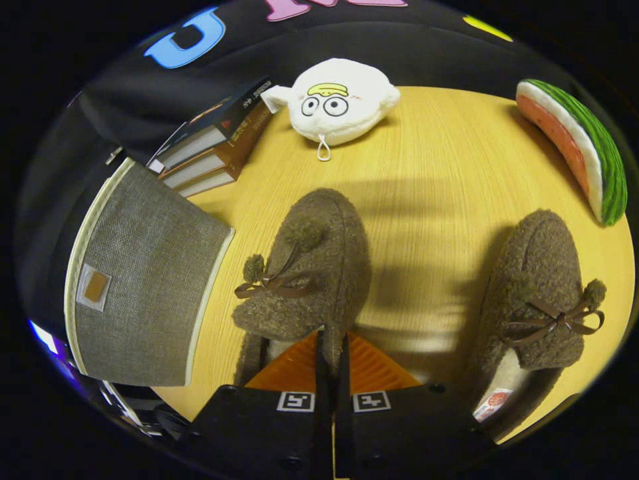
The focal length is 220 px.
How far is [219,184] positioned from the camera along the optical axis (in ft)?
1.12

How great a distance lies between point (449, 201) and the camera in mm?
186

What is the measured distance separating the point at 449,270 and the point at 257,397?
0.558 feet

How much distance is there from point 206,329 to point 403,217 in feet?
0.90

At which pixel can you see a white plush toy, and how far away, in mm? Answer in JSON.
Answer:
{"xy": [340, 99], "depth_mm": 211}

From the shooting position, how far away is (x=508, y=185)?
0.16 m

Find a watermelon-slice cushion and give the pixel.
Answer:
(575, 146)

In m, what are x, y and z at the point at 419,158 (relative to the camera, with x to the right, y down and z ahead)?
(0.117, -0.114, 0.226)

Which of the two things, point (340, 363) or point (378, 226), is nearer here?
point (340, 363)

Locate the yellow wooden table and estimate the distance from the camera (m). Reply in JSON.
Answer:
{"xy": [436, 166], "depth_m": 0.211}

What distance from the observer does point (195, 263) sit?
0.23 m

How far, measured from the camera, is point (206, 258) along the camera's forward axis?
0.797 feet

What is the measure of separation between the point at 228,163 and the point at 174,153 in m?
0.10

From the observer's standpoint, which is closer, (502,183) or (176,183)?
(502,183)

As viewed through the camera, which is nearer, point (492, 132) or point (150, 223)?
point (150, 223)

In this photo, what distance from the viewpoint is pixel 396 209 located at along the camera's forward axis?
20.5 cm

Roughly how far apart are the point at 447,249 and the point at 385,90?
0.789 ft

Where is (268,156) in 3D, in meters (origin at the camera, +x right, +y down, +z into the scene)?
(-0.089, -0.164, 0.344)

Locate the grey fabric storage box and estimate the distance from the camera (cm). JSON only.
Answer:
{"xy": [150, 279], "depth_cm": 17.2}

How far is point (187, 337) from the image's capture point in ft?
0.70

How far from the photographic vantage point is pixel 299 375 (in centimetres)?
8.5
